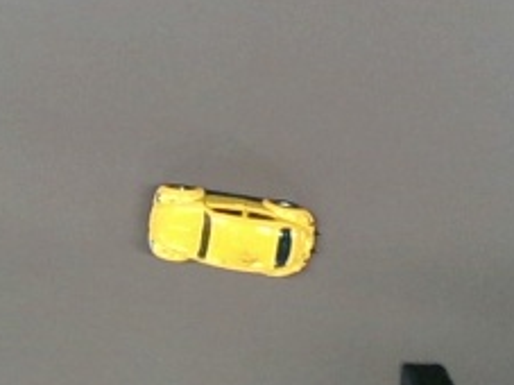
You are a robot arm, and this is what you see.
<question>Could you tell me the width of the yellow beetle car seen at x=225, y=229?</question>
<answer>4.7 cm</answer>
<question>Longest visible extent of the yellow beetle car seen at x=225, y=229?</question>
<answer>10.5 cm</answer>
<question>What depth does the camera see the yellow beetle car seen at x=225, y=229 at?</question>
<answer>54.3 cm</answer>
